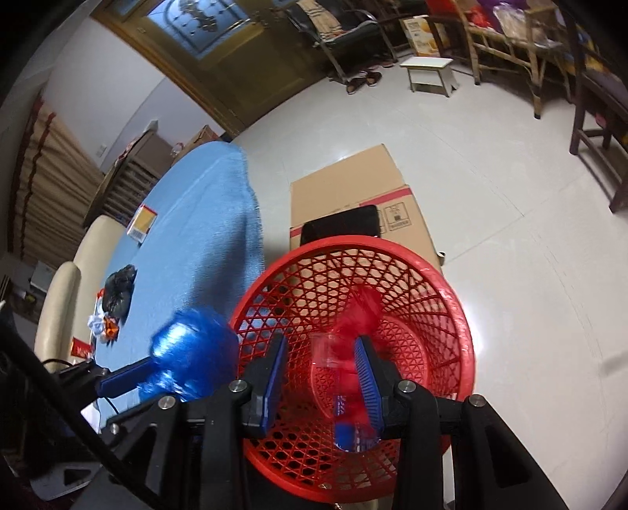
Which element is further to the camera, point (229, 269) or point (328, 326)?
point (328, 326)

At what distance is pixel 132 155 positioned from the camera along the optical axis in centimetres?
144.5

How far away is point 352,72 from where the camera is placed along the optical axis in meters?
1.624

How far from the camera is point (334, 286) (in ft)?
0.927

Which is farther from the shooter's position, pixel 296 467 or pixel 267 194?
pixel 267 194

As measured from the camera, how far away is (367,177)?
42.0 centimetres

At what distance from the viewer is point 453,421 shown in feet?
0.198

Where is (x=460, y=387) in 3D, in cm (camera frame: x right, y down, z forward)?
(9.5, 7.4, 12.8)

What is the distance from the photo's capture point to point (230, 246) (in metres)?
0.285

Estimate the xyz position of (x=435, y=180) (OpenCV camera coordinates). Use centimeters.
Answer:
(47.9, -39.4, 84.6)

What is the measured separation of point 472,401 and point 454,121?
1354 mm

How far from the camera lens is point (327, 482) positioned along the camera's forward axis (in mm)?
150

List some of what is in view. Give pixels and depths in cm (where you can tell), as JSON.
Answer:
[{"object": "flat cardboard sheet", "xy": [353, 184], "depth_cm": 42.9}, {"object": "red bag", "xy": [357, 314]}]

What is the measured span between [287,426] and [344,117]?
66.63 inches

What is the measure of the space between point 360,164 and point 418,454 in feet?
1.576

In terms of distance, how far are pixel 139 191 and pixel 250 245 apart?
7.598ft

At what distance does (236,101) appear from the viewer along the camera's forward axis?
195.1 centimetres

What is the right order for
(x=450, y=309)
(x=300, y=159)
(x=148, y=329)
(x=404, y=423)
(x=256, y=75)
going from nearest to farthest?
(x=404, y=423) → (x=450, y=309) → (x=148, y=329) → (x=300, y=159) → (x=256, y=75)
